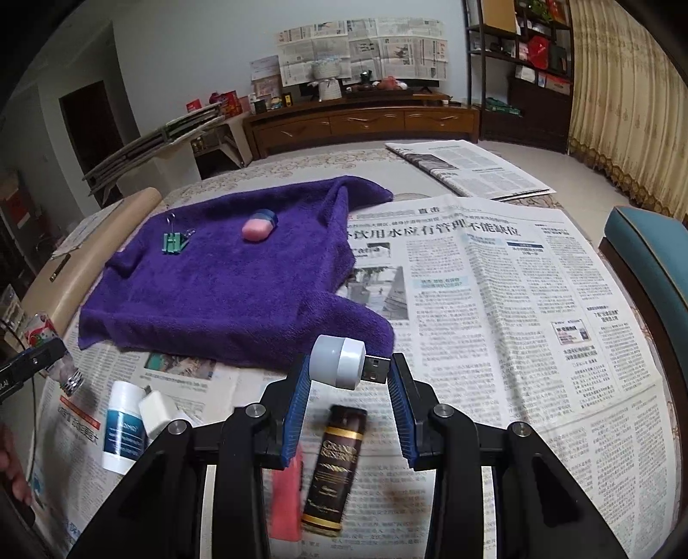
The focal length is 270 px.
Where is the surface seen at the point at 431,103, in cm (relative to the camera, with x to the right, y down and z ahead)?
(63.9, -146.8, 158.4)

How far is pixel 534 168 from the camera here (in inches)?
53.98

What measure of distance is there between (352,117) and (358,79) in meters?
0.348

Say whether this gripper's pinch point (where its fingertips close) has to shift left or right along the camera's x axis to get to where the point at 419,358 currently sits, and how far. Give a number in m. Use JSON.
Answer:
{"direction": "right", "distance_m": 0.047}

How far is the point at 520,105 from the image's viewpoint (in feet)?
5.034

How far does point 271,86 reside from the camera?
1714 millimetres

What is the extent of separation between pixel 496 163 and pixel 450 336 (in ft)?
1.279

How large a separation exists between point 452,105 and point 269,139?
148.6 centimetres

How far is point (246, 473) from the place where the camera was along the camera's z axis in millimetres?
47

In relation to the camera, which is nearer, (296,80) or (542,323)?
(542,323)

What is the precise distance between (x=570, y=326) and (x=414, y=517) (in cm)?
18.7

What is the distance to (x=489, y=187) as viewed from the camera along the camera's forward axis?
31.4 centimetres

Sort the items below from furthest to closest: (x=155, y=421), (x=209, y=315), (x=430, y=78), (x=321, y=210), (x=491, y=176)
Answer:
(x=430, y=78) → (x=491, y=176) → (x=321, y=210) → (x=209, y=315) → (x=155, y=421)

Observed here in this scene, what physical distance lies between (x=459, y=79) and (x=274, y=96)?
5.268ft

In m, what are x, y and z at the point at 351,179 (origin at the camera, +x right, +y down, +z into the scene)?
(0.003, -0.127, 0.277)

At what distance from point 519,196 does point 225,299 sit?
0.390m

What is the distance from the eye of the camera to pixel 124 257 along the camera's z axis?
27.6 centimetres

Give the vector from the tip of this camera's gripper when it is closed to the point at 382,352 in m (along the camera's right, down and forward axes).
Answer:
(0.021, 0.002, 0.042)

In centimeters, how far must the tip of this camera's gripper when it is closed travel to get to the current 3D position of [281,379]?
6.9

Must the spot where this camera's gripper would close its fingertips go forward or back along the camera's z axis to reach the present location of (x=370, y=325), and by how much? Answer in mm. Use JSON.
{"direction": "forward", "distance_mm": 42}

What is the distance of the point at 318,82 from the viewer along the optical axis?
4.849ft

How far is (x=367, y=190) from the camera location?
11.53 inches

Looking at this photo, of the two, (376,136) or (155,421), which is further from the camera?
(376,136)

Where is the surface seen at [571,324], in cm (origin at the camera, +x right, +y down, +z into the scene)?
(18.8, 2.5, 16.4)

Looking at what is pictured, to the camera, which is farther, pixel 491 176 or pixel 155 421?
pixel 491 176

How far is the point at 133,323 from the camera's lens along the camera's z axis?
180mm

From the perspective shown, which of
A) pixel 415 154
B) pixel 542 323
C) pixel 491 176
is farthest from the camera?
pixel 415 154
